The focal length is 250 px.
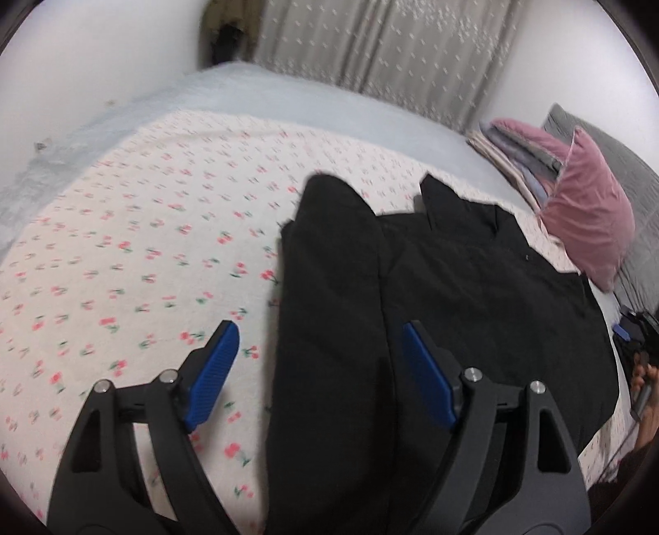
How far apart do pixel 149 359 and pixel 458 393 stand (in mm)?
174

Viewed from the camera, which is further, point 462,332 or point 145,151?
point 145,151

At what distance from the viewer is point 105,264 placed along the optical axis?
0.16 metres

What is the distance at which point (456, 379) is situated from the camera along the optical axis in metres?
0.07

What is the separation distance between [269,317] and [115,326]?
4.81 inches

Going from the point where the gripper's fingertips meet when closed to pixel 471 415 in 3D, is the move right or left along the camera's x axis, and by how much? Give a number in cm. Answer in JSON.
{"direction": "right", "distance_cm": 4.4}

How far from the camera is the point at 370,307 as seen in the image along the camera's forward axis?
170 millimetres

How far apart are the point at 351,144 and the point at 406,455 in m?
0.48

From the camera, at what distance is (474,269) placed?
0.23m

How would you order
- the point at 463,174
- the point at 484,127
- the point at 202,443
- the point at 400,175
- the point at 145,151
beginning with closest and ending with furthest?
the point at 202,443, the point at 145,151, the point at 400,175, the point at 463,174, the point at 484,127

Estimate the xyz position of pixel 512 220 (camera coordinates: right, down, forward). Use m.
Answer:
(0.352, -0.073, 0.357)

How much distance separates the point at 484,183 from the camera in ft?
1.97

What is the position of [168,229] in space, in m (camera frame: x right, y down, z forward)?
(-0.145, -0.030, 0.211)

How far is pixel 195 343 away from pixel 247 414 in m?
0.06

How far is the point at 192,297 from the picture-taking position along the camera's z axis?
176 mm

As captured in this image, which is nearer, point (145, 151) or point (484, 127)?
point (145, 151)

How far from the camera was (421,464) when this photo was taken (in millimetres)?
93

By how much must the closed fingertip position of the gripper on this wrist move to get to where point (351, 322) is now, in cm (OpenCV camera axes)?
(2.1, 0.5, 2.6)

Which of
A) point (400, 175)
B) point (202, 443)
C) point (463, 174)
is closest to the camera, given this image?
point (202, 443)

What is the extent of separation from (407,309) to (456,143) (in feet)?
3.50

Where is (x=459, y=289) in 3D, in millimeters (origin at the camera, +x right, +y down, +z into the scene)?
(131, 28, 208)

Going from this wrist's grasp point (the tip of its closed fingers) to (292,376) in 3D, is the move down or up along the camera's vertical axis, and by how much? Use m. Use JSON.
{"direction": "down", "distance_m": 0.028}

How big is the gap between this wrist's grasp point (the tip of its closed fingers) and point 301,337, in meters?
0.02

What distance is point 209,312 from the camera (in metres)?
0.17

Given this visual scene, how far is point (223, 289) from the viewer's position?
0.19 metres

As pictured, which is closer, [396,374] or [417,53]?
[396,374]

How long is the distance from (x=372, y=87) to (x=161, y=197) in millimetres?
2221
